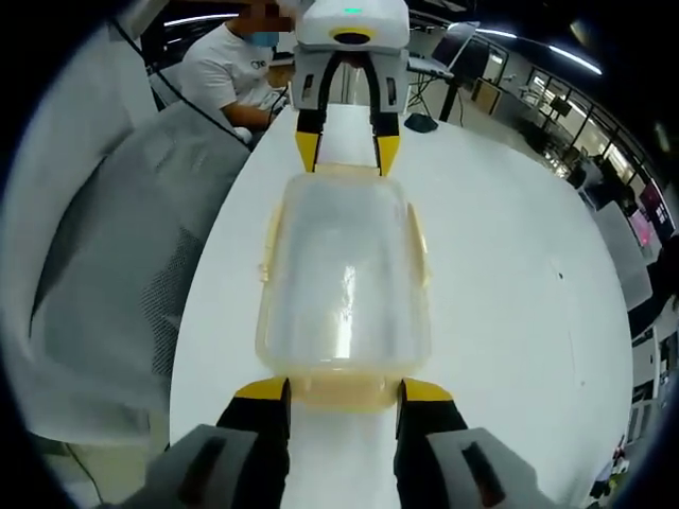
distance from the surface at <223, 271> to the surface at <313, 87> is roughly 21 cm
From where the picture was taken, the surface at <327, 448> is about 16 cm away.
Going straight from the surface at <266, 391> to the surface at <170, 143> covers 33 cm.
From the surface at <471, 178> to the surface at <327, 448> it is 48 cm.
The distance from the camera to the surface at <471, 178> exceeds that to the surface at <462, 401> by 18 cm.
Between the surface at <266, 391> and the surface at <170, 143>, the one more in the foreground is the surface at <266, 391>.
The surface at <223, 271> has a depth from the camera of 23 cm.
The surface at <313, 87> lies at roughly 14 cm from the camera.
